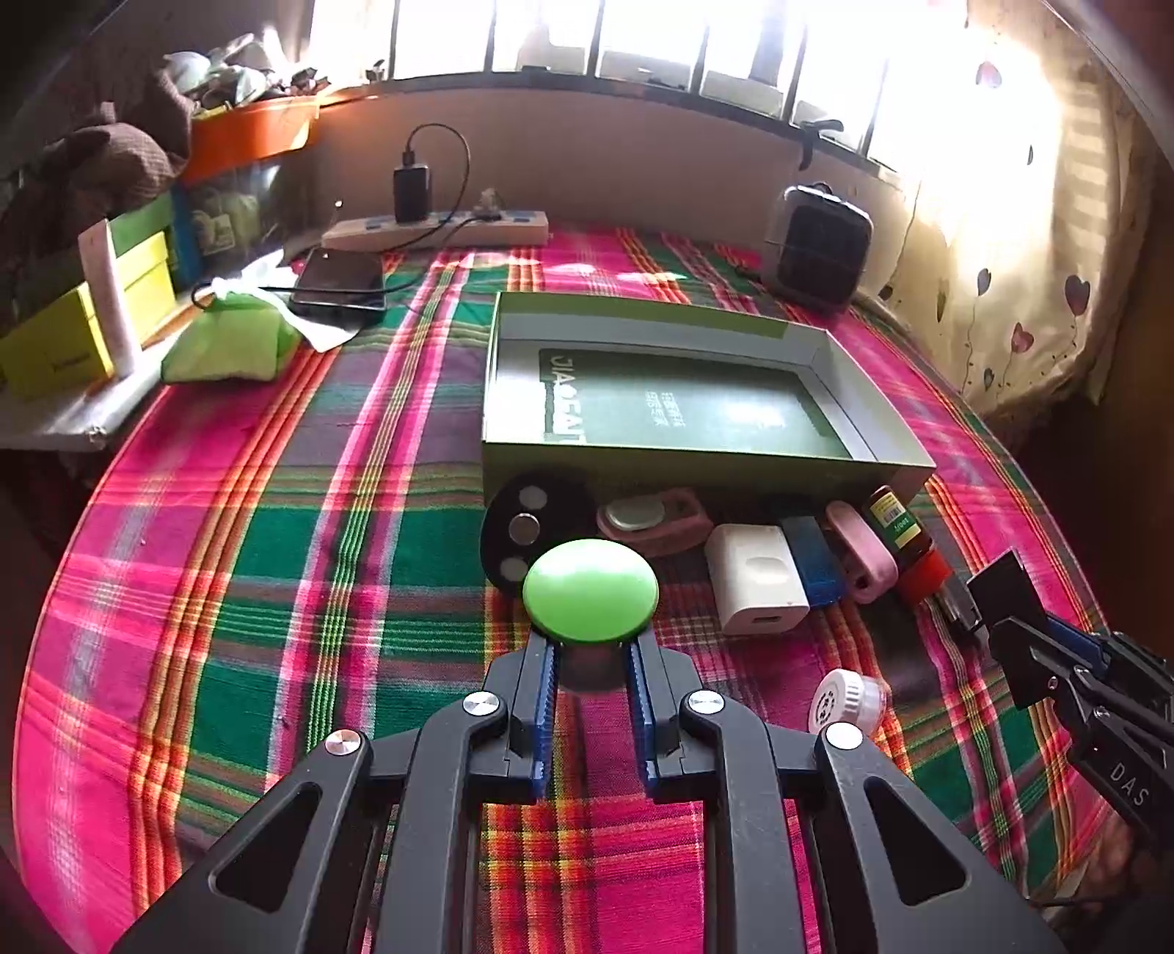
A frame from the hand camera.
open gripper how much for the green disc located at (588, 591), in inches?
About 1.3 in.
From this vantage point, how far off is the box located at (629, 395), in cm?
I'd estimate 25.1 cm.
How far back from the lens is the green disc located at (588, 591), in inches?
Estimated at 4.3 in.
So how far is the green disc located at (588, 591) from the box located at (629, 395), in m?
I'd say 0.165 m.
